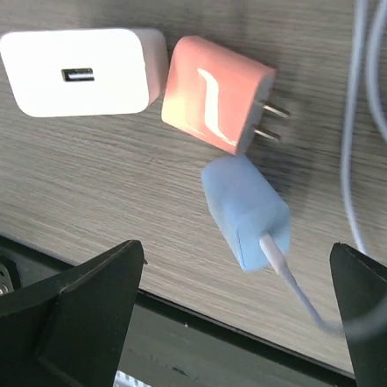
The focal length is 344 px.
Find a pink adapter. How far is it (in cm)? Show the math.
Pixel: (218, 92)
Opposite edges: (205, 141), (242, 55)
Size in pixels = sqrt((242 - 205)^2 + (141 - 55)^2) = 94 px
Physical size ≈ 4.1 cm
Distance = focal length * physical size / size in pixels = 344 * 4.1 / 94 = 15.0 cm
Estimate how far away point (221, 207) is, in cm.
16.1
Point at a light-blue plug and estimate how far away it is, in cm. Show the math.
Pixel: (248, 213)
Opposite edges: (218, 225), (277, 192)
Size in pixels = sqrt((277 - 218)^2 + (225 - 192)^2) = 68 px
Physical size ≈ 3.3 cm
Distance = focal length * physical size / size in pixels = 344 * 3.3 / 68 = 16.7 cm
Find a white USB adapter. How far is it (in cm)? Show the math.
Pixel: (83, 72)
Opposite edges: (82, 29), (86, 115)
Size in pixels = sqrt((86 - 82)^2 + (115 - 29)^2) = 86 px
Physical size ≈ 3.2 cm
Distance = focal length * physical size / size in pixels = 344 * 3.2 / 86 = 12.8 cm
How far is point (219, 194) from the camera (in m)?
0.164
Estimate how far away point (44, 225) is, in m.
0.293
